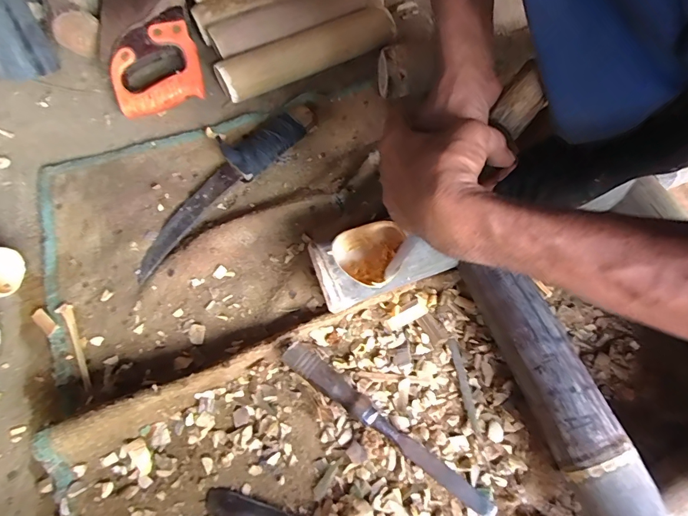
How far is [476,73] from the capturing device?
1.048 feet

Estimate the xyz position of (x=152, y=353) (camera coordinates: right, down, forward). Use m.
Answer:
(-0.200, 0.101, 0.457)

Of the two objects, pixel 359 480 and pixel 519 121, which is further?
pixel 359 480

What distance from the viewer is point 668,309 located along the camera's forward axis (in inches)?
8.36

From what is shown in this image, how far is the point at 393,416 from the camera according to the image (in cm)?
41.0

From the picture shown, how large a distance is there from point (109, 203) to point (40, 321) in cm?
15.4

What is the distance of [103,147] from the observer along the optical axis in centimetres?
57.3

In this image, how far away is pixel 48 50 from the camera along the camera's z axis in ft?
1.991

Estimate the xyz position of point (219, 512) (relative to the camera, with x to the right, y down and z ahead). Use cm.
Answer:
(-11.1, 23.1, 38.4)

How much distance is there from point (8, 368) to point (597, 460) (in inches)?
22.60

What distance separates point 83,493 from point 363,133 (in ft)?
1.638

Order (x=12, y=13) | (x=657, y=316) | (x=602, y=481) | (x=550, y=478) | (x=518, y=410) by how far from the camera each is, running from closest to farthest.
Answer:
(x=657, y=316) → (x=602, y=481) → (x=550, y=478) → (x=518, y=410) → (x=12, y=13)

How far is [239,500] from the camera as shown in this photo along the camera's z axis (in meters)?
0.388

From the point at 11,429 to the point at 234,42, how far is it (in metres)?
0.516

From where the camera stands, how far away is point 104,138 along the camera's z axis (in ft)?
1.906

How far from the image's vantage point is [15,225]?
1.740ft

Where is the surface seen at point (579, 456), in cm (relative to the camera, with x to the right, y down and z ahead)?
(19.9, 16.7, 33.1)

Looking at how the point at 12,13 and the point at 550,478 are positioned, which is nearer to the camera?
the point at 550,478

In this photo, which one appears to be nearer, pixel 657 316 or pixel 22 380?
pixel 657 316

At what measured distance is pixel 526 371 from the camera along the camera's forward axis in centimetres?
37.4

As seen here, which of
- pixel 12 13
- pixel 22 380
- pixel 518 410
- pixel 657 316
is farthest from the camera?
pixel 12 13

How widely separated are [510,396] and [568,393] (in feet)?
0.234

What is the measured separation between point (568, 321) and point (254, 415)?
350mm
